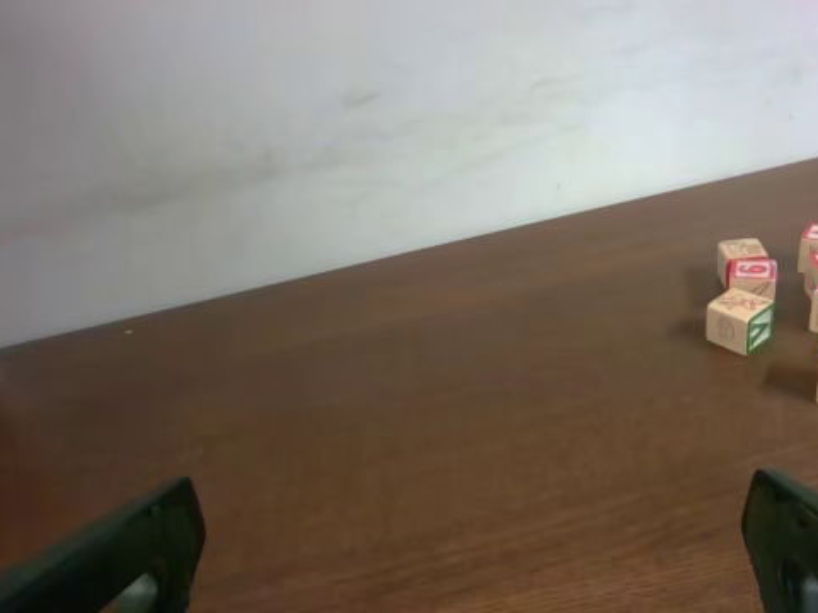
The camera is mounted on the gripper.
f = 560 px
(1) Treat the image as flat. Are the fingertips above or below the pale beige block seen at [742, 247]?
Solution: below
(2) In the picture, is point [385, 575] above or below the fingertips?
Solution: below
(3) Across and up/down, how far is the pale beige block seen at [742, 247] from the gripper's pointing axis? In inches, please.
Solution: right: 8 in; down: 3 in
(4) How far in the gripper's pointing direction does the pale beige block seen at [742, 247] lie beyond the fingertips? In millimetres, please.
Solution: 342 mm
